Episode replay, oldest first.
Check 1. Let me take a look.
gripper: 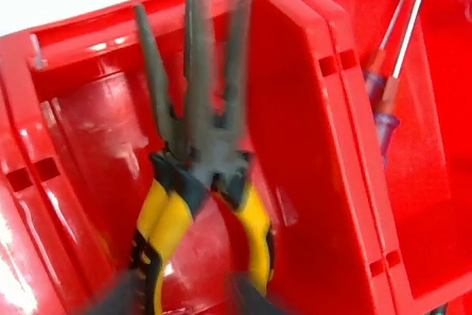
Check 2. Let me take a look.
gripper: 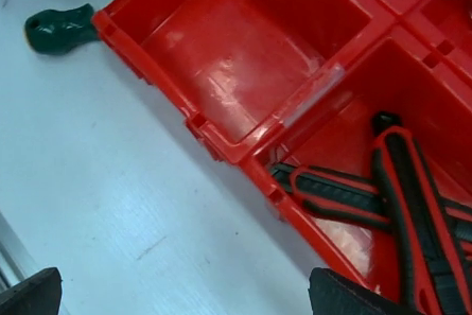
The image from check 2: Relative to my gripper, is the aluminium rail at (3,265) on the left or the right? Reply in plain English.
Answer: The aluminium rail at (3,265)? left.
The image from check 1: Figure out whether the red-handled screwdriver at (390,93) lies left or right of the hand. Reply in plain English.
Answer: Right, I think.
